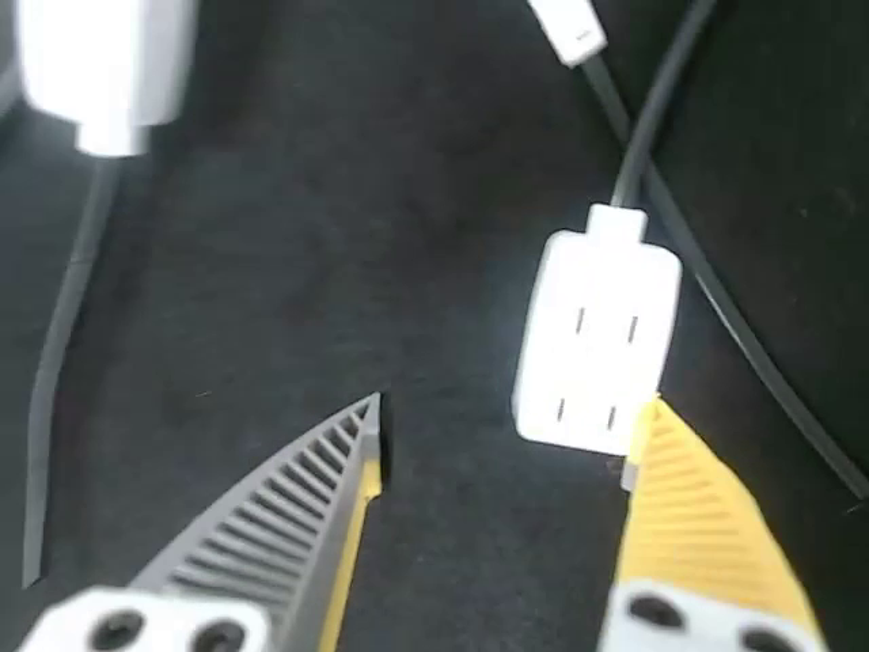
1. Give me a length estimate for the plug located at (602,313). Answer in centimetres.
roughly 5.7 cm
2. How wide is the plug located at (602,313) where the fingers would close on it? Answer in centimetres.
roughly 3.1 cm
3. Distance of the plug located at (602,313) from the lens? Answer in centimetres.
roughly 14.0 cm
